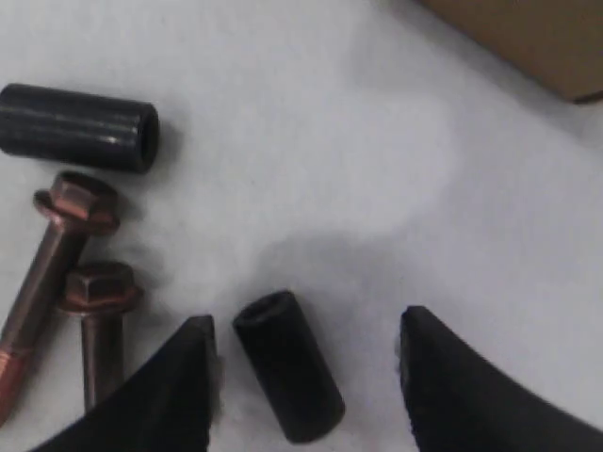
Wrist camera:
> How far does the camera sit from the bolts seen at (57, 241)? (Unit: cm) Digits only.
10.9
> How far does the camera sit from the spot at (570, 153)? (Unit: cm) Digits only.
12.6
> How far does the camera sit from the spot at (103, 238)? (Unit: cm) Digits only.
11.9
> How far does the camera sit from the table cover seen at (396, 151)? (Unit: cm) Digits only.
12.2
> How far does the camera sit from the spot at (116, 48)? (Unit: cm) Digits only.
11.4
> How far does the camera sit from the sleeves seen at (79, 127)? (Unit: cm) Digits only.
10.2
